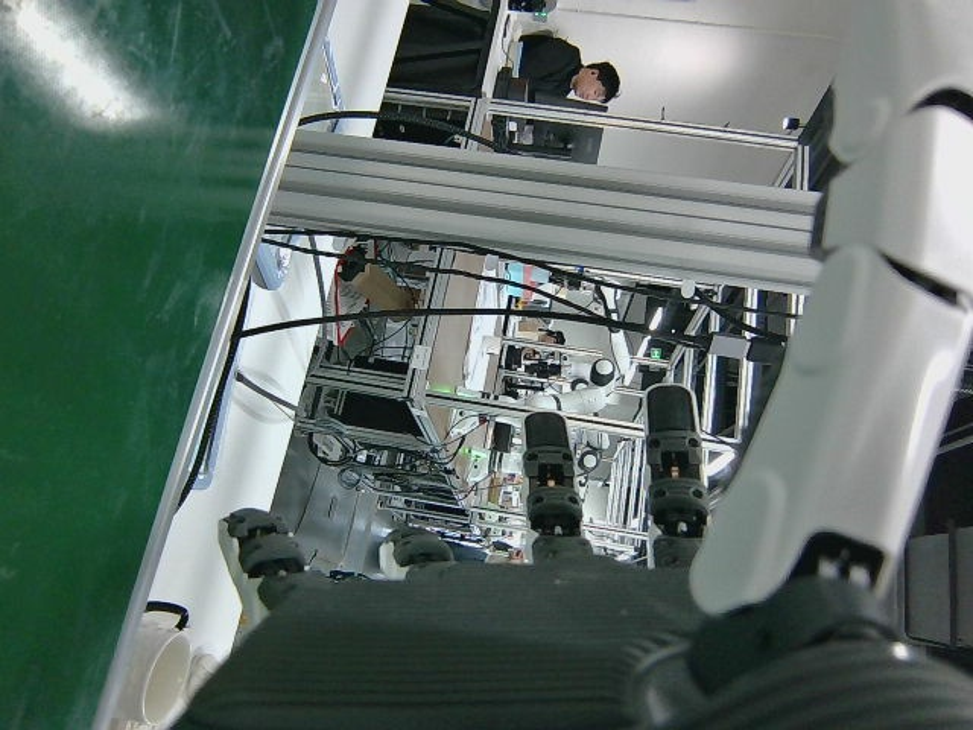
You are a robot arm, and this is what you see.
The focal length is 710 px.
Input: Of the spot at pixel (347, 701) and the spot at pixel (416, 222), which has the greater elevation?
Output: The spot at pixel (347, 701) is higher.
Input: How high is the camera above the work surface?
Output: It's 116 mm up.
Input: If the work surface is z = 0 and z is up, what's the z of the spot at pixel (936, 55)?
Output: Its height is 167 mm.
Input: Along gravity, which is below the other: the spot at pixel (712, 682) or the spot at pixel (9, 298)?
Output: The spot at pixel (9, 298) is lower.
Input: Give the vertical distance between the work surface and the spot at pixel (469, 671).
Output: Its height is 119 mm.
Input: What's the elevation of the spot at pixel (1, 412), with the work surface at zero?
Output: It's 0 mm up.
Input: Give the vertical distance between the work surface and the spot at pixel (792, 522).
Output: Its height is 154 mm.
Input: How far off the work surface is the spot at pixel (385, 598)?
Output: Its height is 105 mm.
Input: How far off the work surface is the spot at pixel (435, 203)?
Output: It's 56 mm up.
